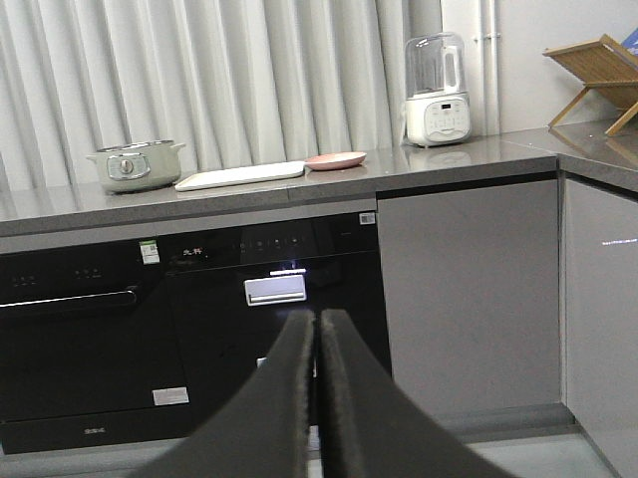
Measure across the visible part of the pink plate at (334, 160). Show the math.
Real size ≈ 18.0 cm
Edges: (305, 163), (364, 158)
Size in pixels = √((364 - 305)² + (163 - 158)²) = 59 px
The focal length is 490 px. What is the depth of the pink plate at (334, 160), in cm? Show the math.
Distance = focal length · real size / size in pixels = 490 · 18.0 / 59 = 149.5 cm
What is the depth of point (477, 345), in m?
1.401
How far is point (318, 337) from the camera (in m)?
0.102
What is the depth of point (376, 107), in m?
1.838
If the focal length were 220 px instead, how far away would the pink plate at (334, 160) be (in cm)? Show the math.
Distance = focal length · real size / size in pixels = 220 · 18.0 / 59 = 67.1 cm
